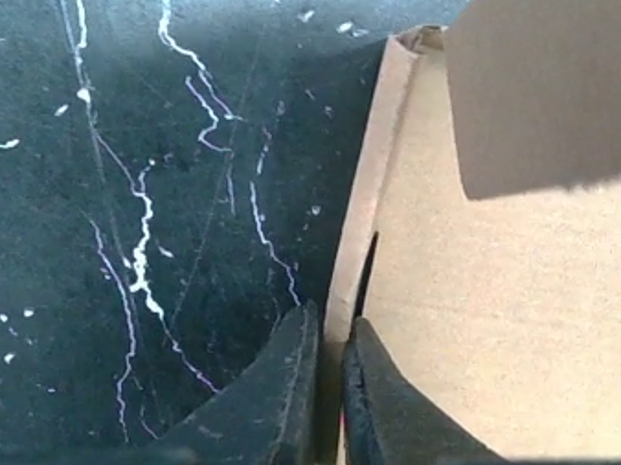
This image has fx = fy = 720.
Operator: Along the approach direction, how far is the slim brown paper box at (555, 287) past the fingertips, in centimeters?
Robot: 1.8
Operator: How much lateral travel brings the tool tip in line with the slim brown paper box at (555, 287), in centimeters? Positive means left.
Robot: -5.3
